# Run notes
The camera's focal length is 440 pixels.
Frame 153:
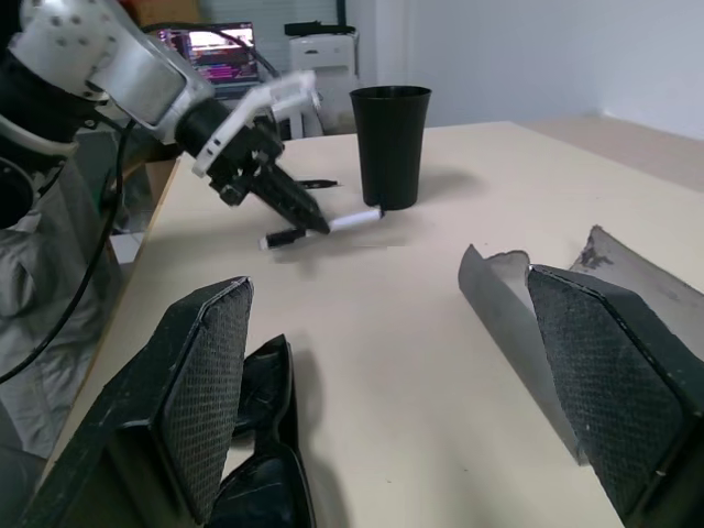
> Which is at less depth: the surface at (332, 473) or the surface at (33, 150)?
the surface at (332, 473)
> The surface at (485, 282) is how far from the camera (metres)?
0.279 meters
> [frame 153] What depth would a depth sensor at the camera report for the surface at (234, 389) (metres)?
0.086 meters
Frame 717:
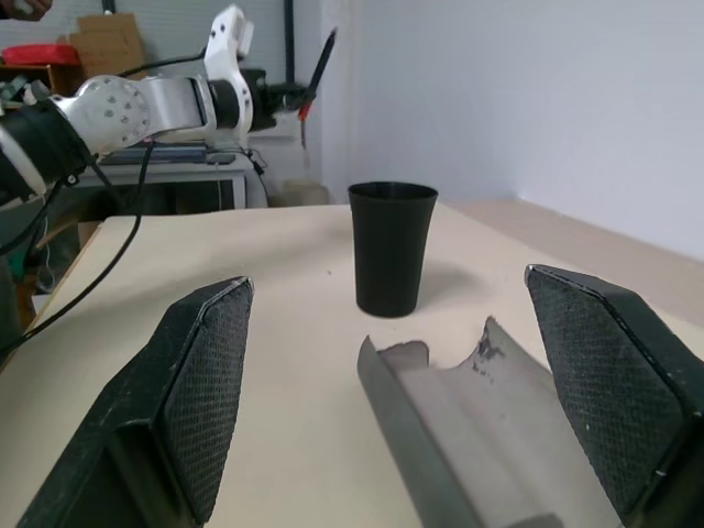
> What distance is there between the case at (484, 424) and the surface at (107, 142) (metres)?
0.359 meters
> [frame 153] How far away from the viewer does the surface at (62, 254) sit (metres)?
0.823 meters
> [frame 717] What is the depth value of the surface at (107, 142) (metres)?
0.356 meters
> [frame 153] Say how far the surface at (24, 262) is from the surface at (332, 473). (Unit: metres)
0.828 meters
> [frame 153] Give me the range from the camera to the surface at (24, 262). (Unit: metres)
0.781 meters
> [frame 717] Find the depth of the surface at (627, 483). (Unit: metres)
0.067 meters
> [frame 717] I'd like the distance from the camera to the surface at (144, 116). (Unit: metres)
0.372 meters
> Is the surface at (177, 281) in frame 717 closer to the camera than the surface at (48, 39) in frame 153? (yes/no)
no
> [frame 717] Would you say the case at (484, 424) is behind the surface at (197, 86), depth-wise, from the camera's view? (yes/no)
no
